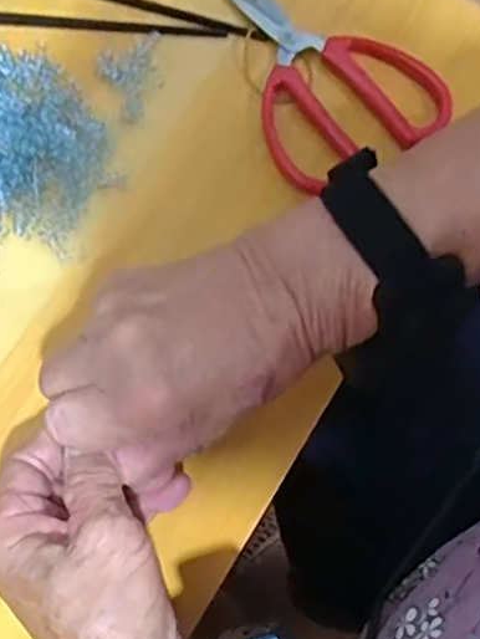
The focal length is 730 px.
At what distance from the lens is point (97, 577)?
0.264 meters

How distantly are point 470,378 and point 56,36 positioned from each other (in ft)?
1.051

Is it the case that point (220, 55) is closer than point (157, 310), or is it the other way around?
point (157, 310)

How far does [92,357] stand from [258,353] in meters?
0.067

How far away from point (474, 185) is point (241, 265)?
9.2cm

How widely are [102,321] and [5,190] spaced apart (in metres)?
0.152

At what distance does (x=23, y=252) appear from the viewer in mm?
403

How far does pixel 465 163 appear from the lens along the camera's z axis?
11.61 inches

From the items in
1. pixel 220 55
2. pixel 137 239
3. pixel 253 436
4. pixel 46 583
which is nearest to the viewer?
pixel 46 583

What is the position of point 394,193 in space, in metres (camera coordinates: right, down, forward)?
(0.059, -0.047, 0.305)

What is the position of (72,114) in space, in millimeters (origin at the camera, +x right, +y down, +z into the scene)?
(-97, -114, 431)

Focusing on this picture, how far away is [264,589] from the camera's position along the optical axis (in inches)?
30.47

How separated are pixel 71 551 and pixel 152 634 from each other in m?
0.045

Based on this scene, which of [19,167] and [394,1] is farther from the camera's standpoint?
[394,1]

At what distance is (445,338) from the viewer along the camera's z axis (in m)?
0.473

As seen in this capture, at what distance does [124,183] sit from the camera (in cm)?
43.0

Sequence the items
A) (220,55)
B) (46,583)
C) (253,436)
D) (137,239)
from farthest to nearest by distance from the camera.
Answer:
(220,55) > (137,239) > (253,436) > (46,583)

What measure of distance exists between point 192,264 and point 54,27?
8.56 inches

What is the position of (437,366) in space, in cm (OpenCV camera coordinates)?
(11.9, 3.1, 46.9)

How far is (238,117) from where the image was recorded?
1.498ft

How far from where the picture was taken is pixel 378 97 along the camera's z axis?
1.501 ft

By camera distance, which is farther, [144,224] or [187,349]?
[144,224]

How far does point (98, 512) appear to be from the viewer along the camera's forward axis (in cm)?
27.8
